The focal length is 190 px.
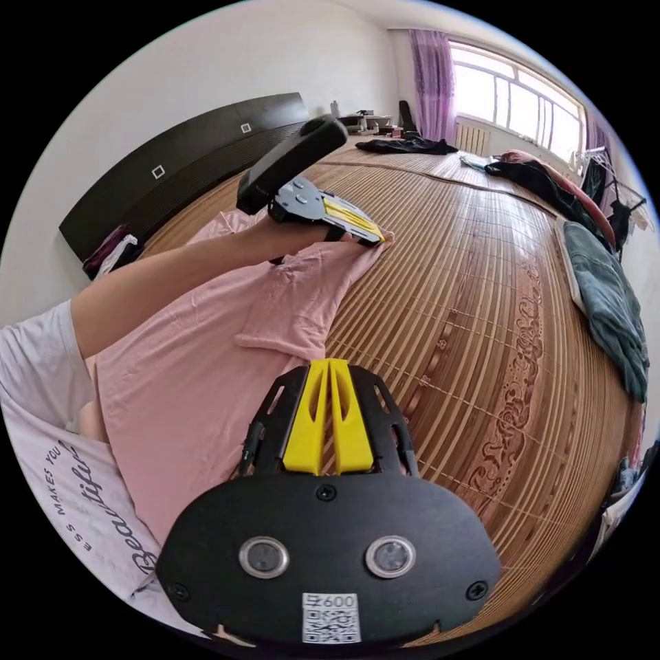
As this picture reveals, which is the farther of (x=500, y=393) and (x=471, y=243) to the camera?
(x=471, y=243)

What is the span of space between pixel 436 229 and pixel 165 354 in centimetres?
54.7

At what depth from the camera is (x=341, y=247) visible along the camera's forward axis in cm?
29.6

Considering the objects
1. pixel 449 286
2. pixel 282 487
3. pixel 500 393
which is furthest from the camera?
pixel 449 286

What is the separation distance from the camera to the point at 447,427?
15.5 centimetres

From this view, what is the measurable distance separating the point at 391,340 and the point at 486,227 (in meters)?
0.33

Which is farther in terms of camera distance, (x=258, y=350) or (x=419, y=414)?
(x=258, y=350)

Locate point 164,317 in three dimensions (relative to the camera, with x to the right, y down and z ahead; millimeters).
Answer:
(-349, -47, 317)

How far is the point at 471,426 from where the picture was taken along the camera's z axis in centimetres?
14.6

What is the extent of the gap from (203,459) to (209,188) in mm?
1579

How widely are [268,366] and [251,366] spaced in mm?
25

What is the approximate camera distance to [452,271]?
0.791 ft

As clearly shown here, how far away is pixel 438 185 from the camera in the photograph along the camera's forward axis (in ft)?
1.25

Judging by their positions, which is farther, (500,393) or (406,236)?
(406,236)

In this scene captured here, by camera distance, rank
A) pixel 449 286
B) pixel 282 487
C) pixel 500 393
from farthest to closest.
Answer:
1. pixel 449 286
2. pixel 500 393
3. pixel 282 487

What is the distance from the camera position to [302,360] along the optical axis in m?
0.23

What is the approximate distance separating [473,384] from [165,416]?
42.3cm

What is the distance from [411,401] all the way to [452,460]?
7.3cm

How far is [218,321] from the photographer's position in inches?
11.24

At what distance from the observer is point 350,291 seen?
10.36 inches

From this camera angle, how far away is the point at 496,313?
0.629 ft

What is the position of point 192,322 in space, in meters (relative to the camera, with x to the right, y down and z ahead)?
(-0.248, -0.031, 0.297)

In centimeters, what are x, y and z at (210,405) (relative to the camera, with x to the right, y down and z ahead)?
(-16.4, 9.0, 22.6)
